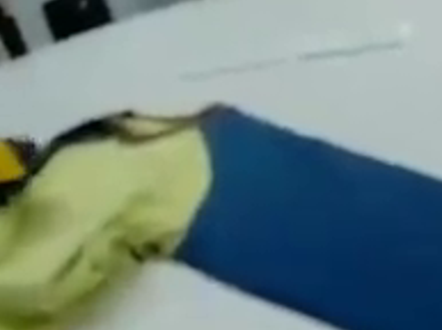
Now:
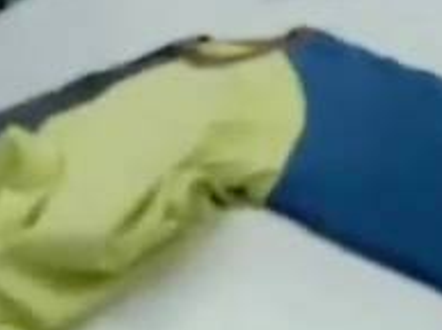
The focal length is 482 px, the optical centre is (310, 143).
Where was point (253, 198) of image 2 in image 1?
[165, 252]
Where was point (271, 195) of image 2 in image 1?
[179, 250]
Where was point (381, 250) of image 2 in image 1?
[261, 286]
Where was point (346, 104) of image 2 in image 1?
[248, 172]
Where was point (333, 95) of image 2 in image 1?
[237, 165]
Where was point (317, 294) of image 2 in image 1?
[210, 323]
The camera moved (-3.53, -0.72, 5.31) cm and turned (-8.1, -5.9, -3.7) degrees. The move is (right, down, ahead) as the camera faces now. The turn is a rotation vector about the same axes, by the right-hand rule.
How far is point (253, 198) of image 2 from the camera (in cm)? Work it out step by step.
Match in image 1: (165, 252)
Lens distortion: too large to triangulate
Depth ≈ 25.9 cm
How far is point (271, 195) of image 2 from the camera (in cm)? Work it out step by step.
Match in image 1: (179, 250)
Lens distortion: too large to triangulate
Depth ≈ 25.7 cm
